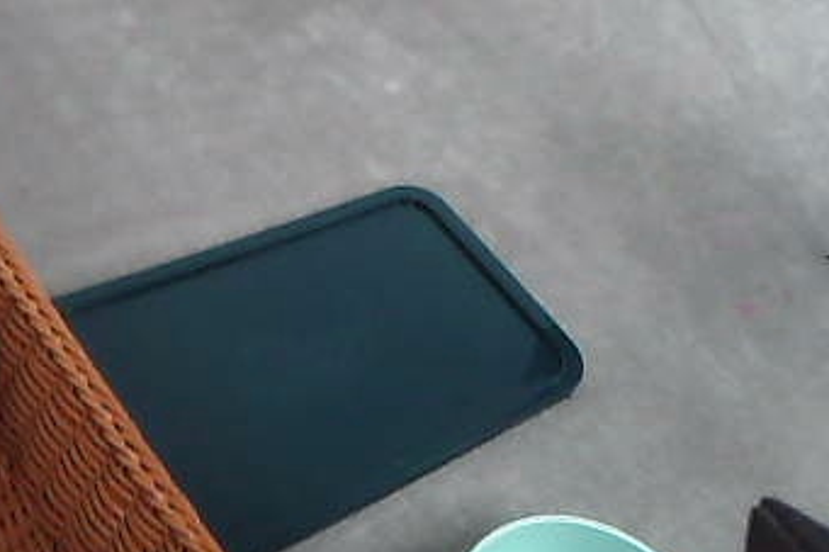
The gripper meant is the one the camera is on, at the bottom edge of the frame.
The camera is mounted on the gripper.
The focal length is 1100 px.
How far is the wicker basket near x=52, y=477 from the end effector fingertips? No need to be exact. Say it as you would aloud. thirty-five centimetres
